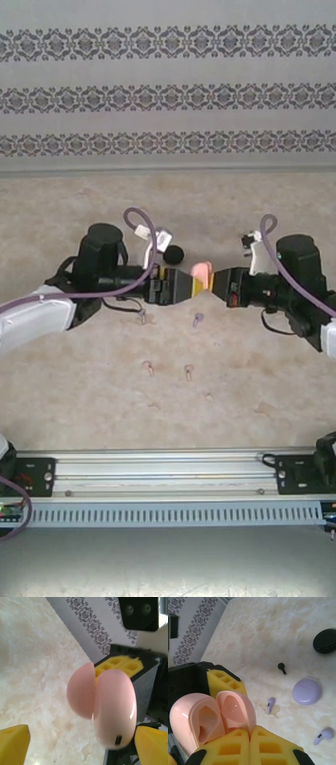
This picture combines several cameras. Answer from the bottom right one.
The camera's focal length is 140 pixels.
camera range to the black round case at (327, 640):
25.4 centimeters
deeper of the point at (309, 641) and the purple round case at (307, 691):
the point at (309, 641)
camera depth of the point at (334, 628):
27.4 centimeters
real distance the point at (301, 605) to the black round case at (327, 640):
16.2 centimeters
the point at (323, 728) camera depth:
22.4 centimeters
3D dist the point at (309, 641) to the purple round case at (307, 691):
12.3 centimeters
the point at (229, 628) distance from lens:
59.7 centimeters
